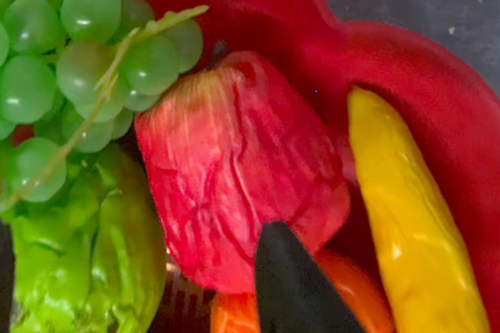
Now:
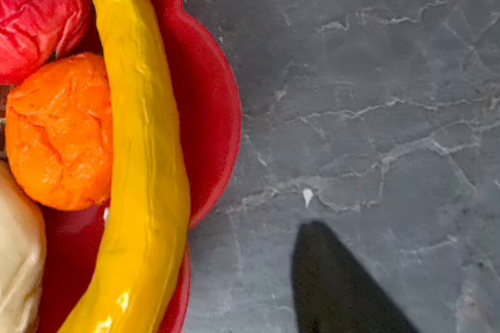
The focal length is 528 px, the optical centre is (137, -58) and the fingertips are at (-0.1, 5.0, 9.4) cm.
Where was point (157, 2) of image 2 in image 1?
[464, 224]
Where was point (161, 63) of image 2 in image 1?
out of view
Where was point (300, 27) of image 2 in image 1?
out of view
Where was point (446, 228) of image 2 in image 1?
out of view
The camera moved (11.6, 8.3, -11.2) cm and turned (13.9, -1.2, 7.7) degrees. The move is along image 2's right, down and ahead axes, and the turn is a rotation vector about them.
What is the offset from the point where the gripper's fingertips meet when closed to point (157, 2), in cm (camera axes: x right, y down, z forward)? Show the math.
Match in image 1: (464, 224)
Lens distortion: small
Without the rotation = (464, 224) rotated by (-13.9, 1.2, -7.7) degrees = (590, 362)
Disparity in x = 590 - 157 = 433 px
Pixels from centre = 590 - 137 = 453 px
Depth = (focal length * move right - pixels from centre * move ahead) / disparity = (528 * 11.6 - 453 * (-11.2)) / 433 = (6124.8 - (-5073.6)) / 433 = 11198.4 / 433 = 25.9 cm
Right of the camera = (x - centre x) * depth / focal length = (157 - 137) * 25.9 / 528 = 1.0 cm
Down from the camera = (y - centre y) * depth / focal length = (2 - (-58)) * 25.9 / 528 = 2.9 cm
Offset = (right, down, depth) - fingertips = (1.0, 2.9, 25.9) - (-0.1, 5.0, 9.4) = (1.1, -2.1, 16.5) cm
Between the fingers? no
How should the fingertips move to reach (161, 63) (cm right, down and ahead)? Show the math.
Match in image 1: out of view, so can't triangulate
Estimated depth: about 23.4 cm
Right of the camera: about 1.1 cm
Down from the camera: about 5.0 cm
Offset = (right, down, depth) - fingertips = (1.1, 5.0, 23.4) - (-0.1, 5.0, 9.4) = (1.2, 0.0, 14.0) cm
Between the fingers? no
